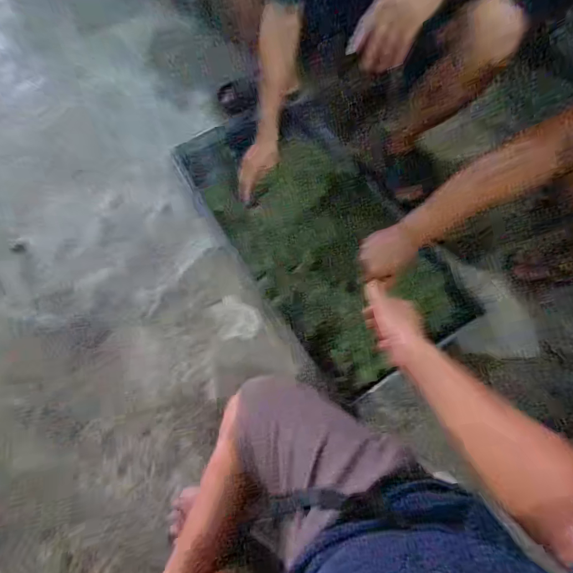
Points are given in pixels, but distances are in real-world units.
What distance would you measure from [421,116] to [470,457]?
67.7 centimetres

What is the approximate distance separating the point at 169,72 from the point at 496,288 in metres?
1.314

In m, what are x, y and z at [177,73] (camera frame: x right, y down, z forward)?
(-0.403, -0.784, 1.375)

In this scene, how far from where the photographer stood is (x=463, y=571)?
0.326m

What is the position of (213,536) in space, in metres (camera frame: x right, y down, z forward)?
(-0.107, 0.366, 0.548)

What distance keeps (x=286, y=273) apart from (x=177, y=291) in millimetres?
284

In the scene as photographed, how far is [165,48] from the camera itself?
1.350m

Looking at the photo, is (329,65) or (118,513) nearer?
(118,513)

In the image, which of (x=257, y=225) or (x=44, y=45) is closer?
(x=257, y=225)

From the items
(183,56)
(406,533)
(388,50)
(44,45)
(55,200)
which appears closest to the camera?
(406,533)

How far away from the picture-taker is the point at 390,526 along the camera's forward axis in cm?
39.1

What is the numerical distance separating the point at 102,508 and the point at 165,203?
0.718 m

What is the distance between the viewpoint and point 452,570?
329 mm

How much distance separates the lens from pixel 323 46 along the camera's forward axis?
793 mm

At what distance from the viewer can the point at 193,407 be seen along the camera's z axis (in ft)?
2.559

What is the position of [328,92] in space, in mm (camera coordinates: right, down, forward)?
(95, -437, 841)

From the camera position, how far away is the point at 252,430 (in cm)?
55.9

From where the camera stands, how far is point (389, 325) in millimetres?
503

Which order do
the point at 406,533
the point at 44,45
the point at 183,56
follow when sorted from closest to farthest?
the point at 406,533 → the point at 183,56 → the point at 44,45

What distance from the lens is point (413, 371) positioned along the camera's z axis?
1.549ft

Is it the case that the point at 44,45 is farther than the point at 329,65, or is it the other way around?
the point at 44,45

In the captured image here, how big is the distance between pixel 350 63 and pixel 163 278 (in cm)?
65.5

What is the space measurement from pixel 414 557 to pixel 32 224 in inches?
44.99
